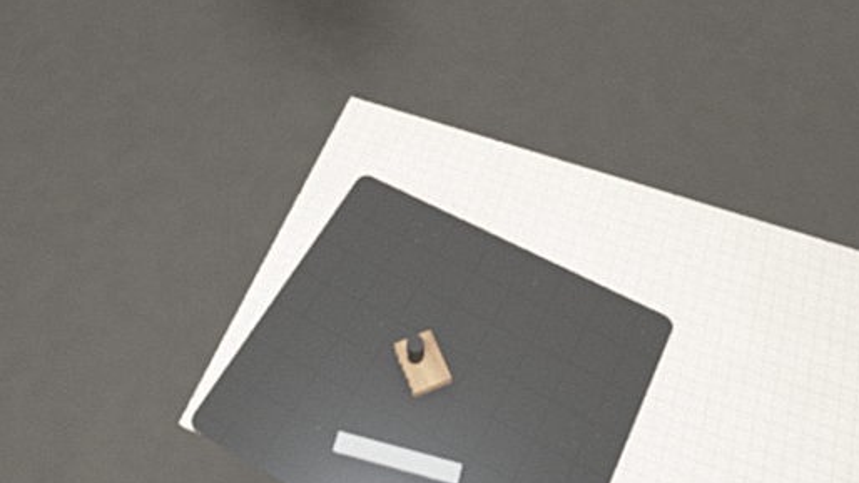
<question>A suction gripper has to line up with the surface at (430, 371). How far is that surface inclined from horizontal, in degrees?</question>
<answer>approximately 0 degrees</answer>
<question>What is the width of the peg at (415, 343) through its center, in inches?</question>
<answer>approximately 0.9 inches</answer>
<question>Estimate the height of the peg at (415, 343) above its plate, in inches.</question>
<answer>approximately 2.0 inches</answer>
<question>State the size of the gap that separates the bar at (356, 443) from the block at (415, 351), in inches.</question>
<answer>approximately 2.7 inches</answer>
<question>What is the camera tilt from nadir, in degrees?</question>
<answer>approximately 27 degrees</answer>
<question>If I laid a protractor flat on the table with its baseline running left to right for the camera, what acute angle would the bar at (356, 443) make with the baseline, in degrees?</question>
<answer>approximately 15 degrees</answer>
